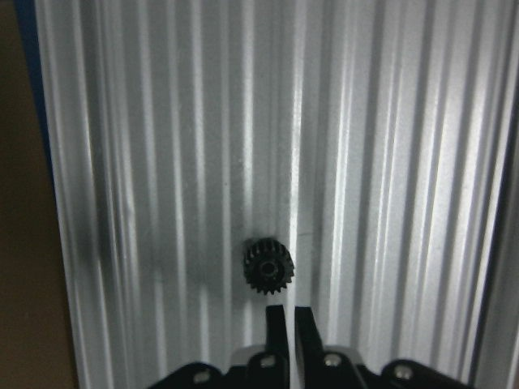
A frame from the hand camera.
To point right at the small black bearing gear, I need to shift one centimetre left and three centimetres up.
